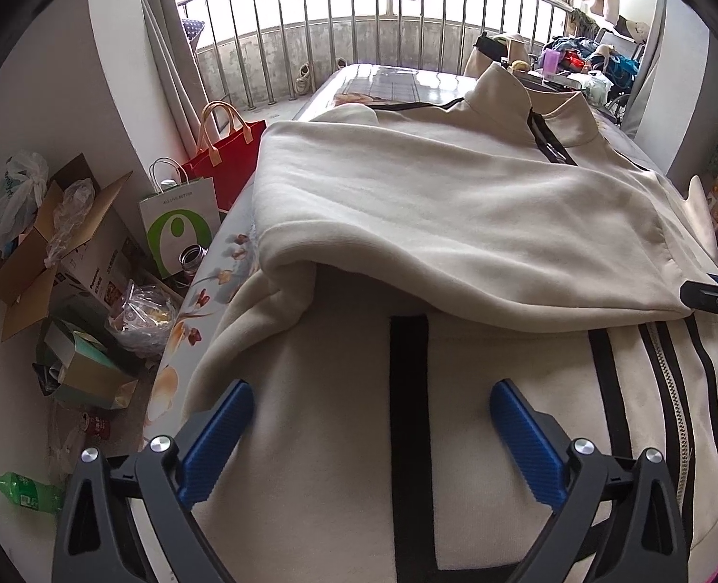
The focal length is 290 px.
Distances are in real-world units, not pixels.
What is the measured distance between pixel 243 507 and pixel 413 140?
24.4 cm

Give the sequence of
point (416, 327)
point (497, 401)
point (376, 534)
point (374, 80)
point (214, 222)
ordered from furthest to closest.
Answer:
point (214, 222)
point (374, 80)
point (416, 327)
point (497, 401)
point (376, 534)

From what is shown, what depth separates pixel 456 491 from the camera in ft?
0.28

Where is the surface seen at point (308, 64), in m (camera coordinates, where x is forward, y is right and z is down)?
(1.493, -0.346, -1.516)

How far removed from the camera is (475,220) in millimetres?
153

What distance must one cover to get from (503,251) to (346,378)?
0.329 ft

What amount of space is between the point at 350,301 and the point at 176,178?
900 mm

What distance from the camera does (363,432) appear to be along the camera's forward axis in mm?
102

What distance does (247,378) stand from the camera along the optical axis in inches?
4.54

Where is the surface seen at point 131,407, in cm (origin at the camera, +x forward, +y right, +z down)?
(55.5, -60.6, 29.7)

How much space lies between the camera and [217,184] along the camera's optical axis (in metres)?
0.83

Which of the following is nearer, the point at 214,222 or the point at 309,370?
the point at 309,370

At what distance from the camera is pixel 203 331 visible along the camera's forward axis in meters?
0.13

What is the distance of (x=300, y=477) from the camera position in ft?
0.30

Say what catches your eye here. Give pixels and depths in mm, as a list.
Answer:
- cream jacket (463, 212): 157 mm

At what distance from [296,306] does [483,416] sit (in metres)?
0.09

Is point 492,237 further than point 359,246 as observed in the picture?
Yes

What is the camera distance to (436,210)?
6.17 inches
